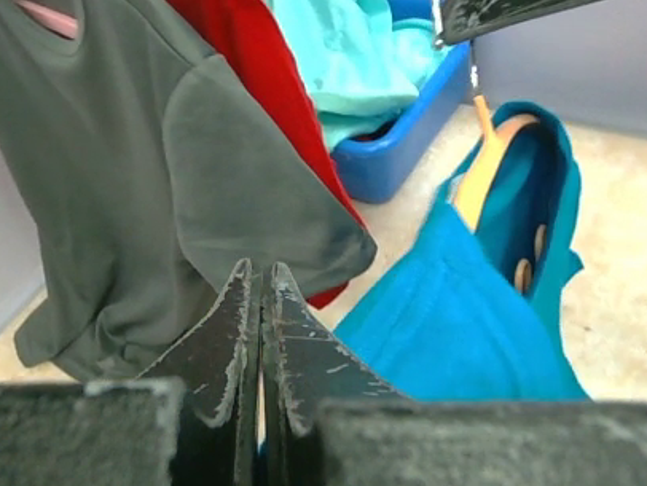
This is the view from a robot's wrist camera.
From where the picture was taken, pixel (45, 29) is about 46 cm away.
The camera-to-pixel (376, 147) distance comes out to 69 cm.
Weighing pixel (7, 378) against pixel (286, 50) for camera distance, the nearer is pixel (286, 50).
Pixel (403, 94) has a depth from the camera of 70 cm.
